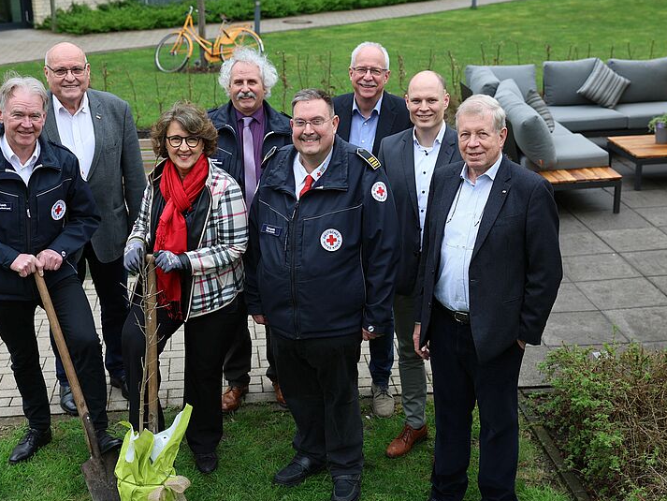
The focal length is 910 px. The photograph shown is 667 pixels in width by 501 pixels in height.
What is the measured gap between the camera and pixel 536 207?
12.6ft

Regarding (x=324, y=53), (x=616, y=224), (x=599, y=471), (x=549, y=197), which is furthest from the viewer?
(x=324, y=53)

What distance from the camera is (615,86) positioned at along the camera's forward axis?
1151 cm

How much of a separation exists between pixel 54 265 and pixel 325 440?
5.34ft

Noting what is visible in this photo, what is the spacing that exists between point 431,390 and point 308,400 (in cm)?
130

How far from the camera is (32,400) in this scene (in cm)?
491

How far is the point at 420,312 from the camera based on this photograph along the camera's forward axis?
4231mm

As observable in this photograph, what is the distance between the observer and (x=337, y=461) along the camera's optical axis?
4.54 meters

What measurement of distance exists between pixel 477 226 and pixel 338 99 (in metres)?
1.69

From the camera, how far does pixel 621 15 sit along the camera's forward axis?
885 inches

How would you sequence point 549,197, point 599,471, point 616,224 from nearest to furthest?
1. point 549,197
2. point 599,471
3. point 616,224

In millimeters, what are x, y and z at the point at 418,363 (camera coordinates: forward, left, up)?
(4969, -464, -617)

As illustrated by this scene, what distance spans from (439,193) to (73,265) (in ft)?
6.71

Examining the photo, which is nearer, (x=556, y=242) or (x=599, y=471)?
(x=556, y=242)

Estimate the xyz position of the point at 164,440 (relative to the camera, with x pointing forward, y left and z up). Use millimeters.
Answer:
(4211, 783, -879)

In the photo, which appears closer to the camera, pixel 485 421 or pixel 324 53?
pixel 485 421

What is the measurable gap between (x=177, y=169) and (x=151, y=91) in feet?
34.5

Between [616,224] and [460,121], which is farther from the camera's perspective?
[616,224]

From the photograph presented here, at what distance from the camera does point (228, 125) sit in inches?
191

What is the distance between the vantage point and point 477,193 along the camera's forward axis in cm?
398

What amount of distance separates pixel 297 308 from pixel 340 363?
1.18 feet

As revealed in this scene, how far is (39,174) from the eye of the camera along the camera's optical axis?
14.9ft

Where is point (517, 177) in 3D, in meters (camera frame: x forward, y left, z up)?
(3.87, -0.78, 0.31)
